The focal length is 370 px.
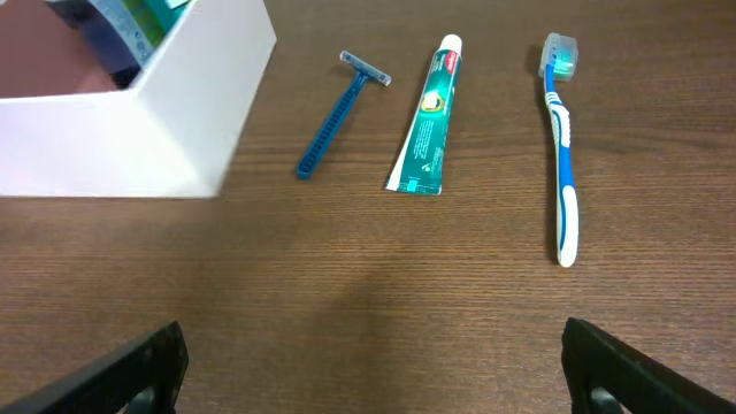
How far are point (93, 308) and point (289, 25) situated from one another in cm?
30.4

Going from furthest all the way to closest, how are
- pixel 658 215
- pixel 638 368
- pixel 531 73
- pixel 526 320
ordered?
pixel 531 73
pixel 658 215
pixel 526 320
pixel 638 368

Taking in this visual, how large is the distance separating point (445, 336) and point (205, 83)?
21.7 cm

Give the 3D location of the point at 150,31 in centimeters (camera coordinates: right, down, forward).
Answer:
(-17.1, -13.9, 29.5)

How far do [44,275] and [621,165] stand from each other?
38.1 cm

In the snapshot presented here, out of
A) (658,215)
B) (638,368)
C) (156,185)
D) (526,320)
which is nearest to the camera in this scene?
(638,368)

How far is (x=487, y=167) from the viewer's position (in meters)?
0.245

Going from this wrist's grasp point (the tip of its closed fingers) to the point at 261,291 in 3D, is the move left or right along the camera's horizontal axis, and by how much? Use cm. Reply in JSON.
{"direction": "left", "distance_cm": 6.0}

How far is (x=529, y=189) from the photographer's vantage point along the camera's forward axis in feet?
0.760

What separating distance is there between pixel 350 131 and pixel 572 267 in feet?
0.564

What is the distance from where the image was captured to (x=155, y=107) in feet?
0.666

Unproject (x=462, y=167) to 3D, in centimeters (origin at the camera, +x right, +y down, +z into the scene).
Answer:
(6.5, -2.5, 24.8)

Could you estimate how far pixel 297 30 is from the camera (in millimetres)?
372

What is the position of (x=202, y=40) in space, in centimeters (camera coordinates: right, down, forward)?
(-10.7, -10.9, 24.5)

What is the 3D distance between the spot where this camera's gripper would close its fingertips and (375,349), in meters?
0.104

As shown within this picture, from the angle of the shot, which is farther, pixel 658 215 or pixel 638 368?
pixel 658 215

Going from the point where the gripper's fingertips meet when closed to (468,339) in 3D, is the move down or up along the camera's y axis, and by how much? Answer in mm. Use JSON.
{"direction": "down", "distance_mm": 33}

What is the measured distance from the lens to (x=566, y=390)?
0.169m

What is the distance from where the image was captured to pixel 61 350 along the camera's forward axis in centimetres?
21.4

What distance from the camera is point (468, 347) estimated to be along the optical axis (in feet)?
0.606

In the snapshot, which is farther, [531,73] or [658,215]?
[531,73]

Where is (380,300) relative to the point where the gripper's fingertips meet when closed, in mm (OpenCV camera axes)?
(9, 17, 110)

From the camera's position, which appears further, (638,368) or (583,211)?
(583,211)

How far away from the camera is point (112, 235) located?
256mm

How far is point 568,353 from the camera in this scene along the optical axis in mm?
92

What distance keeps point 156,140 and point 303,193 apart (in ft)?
0.303

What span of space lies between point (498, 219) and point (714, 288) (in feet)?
0.352
